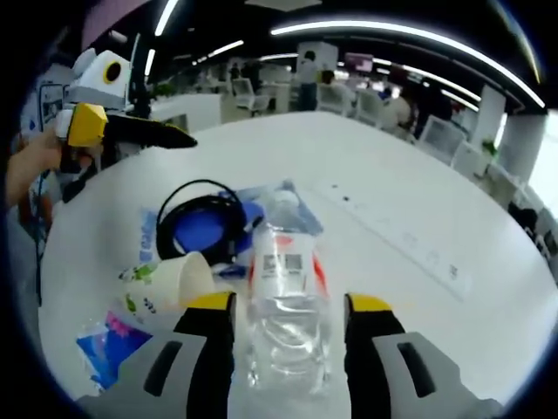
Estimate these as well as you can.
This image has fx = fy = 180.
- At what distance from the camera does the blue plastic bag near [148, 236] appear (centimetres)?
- It's about 16.9 cm away.
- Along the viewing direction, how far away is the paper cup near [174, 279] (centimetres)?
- Close to 9.1 cm.
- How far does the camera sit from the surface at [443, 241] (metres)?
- It's about 0.207 m away.
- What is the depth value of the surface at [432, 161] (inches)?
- I'd say 19.0 in.
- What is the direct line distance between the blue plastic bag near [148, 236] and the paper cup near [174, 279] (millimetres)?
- Close to 122 mm.
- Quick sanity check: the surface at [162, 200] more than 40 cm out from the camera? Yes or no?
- No.
